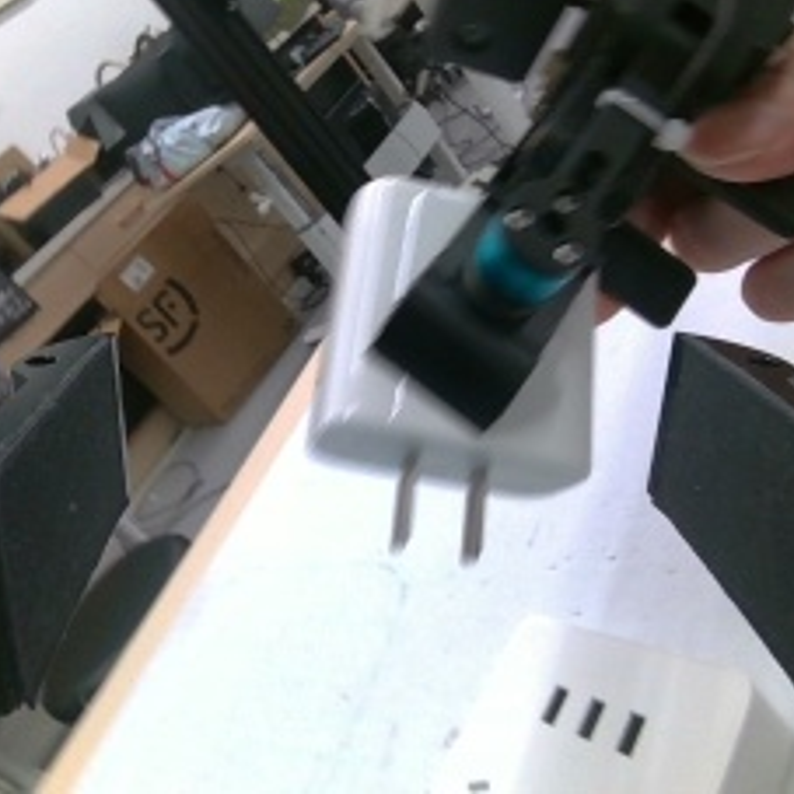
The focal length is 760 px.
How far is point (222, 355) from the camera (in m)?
2.74
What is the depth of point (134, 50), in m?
3.49
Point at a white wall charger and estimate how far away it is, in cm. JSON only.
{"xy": [386, 428], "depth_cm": 12.5}
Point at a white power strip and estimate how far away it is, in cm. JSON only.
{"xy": [606, 715], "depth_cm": 23.4}
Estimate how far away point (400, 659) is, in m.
0.35
